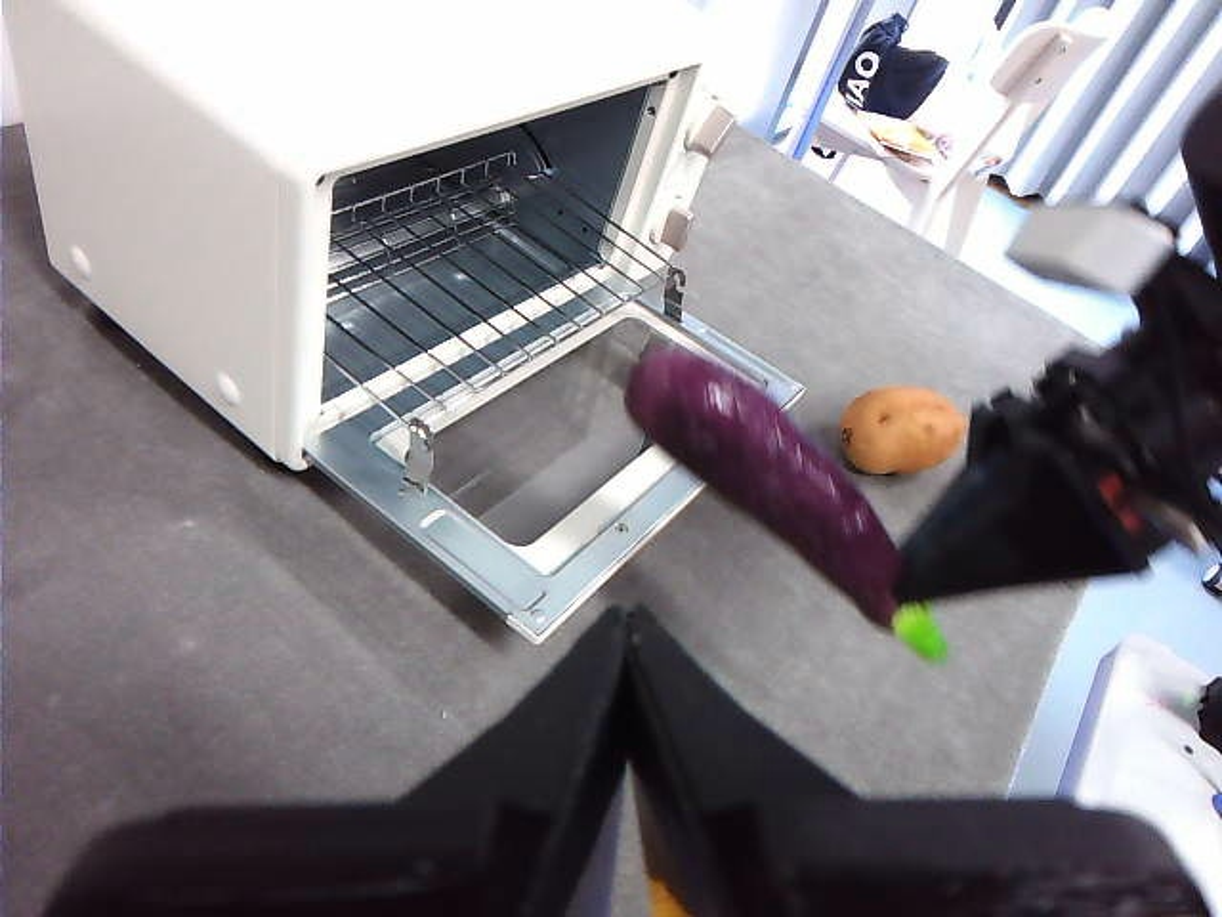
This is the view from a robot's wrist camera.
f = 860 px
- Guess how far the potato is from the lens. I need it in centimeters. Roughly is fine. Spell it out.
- fifty-nine centimetres
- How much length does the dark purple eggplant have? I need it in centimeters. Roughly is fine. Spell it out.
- thirteen centimetres
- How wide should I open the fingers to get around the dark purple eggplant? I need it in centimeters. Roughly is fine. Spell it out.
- four centimetres
